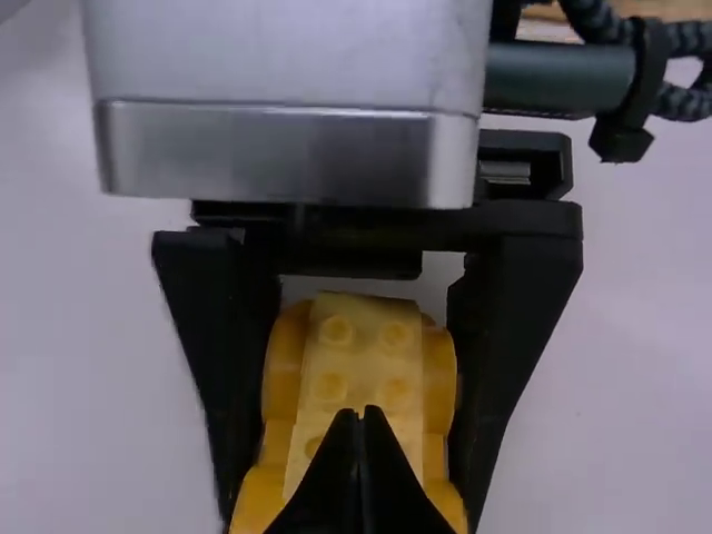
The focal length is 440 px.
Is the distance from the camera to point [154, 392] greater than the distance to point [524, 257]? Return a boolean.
true

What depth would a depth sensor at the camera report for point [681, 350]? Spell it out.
seventeen centimetres

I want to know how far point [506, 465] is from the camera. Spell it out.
fourteen centimetres

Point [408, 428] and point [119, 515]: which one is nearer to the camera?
point [408, 428]

